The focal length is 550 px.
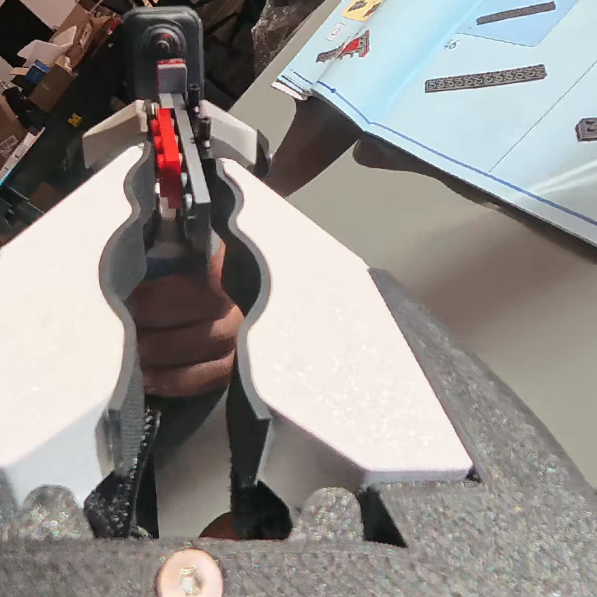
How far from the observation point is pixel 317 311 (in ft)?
0.295

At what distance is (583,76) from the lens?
23.6 cm

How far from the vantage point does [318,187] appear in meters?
0.332

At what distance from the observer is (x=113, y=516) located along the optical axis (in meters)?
0.276

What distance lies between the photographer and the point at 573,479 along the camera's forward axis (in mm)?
76

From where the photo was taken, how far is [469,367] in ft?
0.285

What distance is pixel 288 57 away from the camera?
47.3 cm
